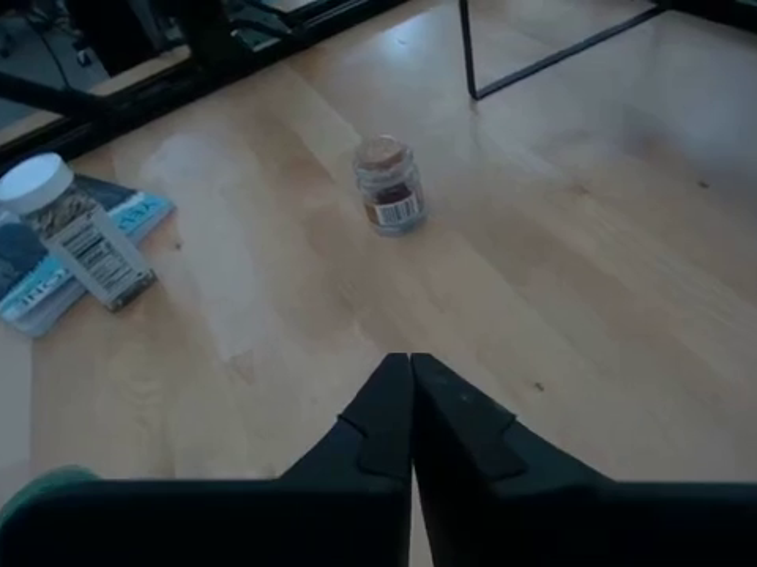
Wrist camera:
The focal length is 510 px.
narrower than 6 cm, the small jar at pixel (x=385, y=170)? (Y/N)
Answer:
Y
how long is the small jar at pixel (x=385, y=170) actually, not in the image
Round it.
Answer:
I'd put the small jar at pixel (x=385, y=170) at 7 cm.
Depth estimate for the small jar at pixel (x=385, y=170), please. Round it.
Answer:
Roughly 32 cm.
